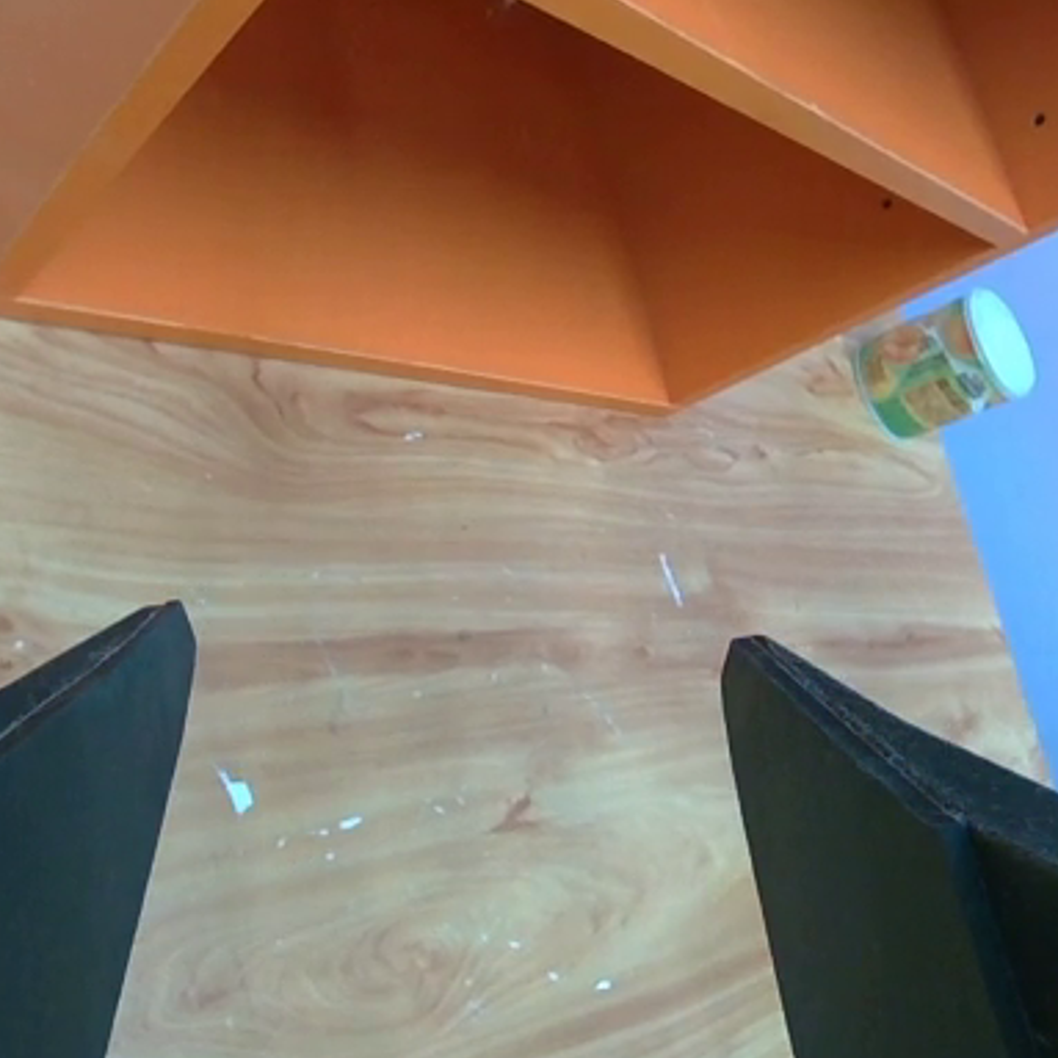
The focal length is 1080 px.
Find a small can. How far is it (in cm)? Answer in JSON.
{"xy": [940, 366], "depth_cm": 68.7}
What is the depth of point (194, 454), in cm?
35.4
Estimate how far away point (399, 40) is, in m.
0.485
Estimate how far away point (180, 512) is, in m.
0.343
